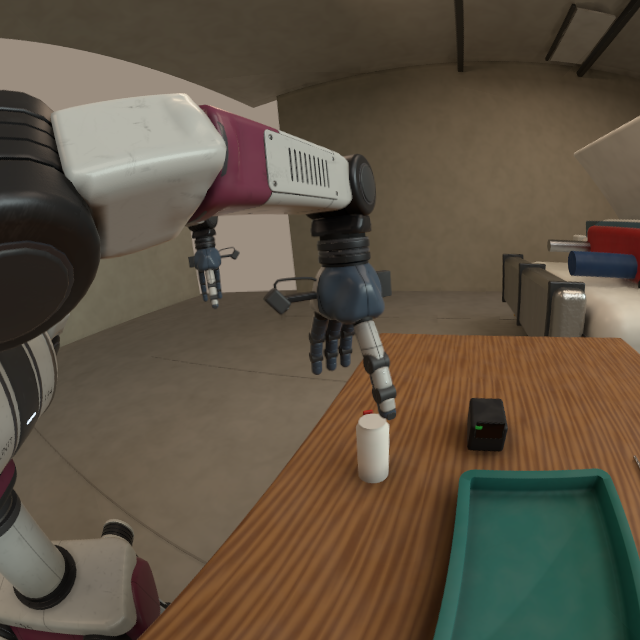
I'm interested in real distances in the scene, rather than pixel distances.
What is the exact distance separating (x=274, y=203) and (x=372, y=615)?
1.218 ft

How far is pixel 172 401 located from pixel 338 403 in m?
2.146

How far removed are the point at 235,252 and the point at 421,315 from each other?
3.456m

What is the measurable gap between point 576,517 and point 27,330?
531mm

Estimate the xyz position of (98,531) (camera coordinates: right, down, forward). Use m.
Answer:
(-1.060, 1.012, 1.006)

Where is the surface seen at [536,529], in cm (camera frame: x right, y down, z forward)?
(25.6, 24.8, 25.3)

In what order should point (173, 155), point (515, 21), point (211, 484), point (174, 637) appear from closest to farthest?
1. point (173, 155)
2. point (174, 637)
3. point (211, 484)
4. point (515, 21)

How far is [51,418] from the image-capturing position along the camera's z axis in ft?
6.532

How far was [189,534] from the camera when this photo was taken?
3.545ft

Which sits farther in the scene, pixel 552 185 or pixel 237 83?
pixel 237 83

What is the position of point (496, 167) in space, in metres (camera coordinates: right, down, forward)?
(2.925, -2.527, 4.247)

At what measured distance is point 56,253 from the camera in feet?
0.285

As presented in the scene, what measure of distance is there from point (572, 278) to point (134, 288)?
22.930 ft

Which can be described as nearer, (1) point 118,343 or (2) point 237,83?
(1) point 118,343

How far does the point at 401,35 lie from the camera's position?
126.56 inches

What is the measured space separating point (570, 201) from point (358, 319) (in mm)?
5801

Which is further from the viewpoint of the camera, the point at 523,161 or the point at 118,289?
the point at 118,289

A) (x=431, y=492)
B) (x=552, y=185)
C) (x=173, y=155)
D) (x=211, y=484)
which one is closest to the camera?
(x=173, y=155)

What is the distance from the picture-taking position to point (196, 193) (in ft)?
0.452

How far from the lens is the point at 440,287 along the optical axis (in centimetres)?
524.6

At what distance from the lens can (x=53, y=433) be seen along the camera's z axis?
5.826ft

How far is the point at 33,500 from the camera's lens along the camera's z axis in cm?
107.9

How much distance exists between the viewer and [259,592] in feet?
0.793
